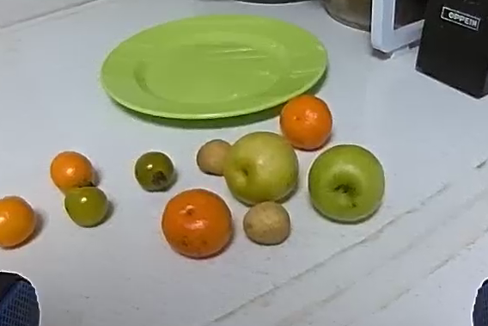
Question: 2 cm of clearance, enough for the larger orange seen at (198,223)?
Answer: No

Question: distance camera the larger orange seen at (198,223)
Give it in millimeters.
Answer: Depth: 306 mm.

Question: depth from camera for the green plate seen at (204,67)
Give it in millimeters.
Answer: Its depth is about 533 mm.

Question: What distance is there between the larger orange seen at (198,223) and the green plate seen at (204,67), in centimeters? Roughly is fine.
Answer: roughly 25 cm

